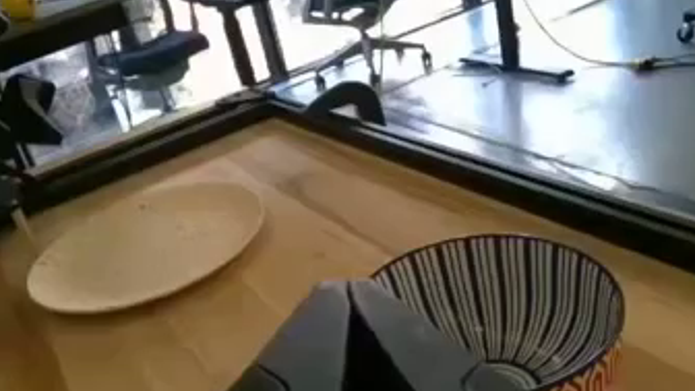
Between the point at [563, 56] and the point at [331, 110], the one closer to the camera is the point at [331, 110].
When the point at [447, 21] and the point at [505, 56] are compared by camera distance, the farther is the point at [447, 21].
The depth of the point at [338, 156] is 2 feet.
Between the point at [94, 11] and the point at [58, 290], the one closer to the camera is the point at [58, 290].
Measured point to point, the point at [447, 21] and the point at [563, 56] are 3 feet apart.
